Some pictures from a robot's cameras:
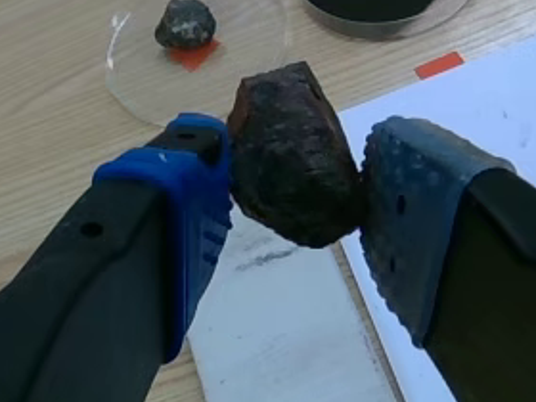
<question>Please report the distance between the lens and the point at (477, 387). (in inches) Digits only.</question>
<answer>4.7</answer>
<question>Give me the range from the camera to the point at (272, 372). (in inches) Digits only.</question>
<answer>10.6</answer>
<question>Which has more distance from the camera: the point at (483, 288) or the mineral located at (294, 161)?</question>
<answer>mineral located at (294, 161)</answer>
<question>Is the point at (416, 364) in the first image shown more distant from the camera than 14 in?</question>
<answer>No.</answer>
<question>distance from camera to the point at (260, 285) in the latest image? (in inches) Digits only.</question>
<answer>11.2</answer>
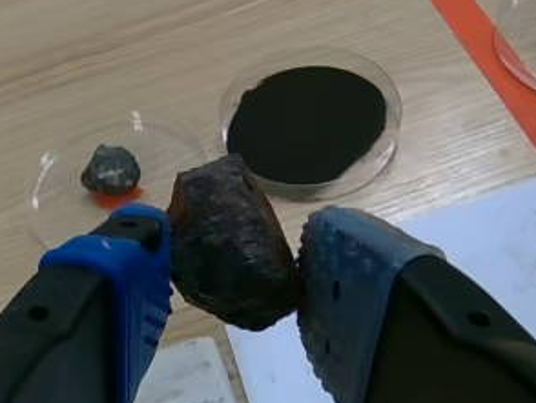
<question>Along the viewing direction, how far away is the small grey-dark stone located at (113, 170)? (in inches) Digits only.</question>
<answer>13.3</answer>
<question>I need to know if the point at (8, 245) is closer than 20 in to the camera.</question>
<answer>Yes.</answer>
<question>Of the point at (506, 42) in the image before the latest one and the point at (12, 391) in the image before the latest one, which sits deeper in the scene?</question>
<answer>point at (506, 42) in the image before the latest one</answer>
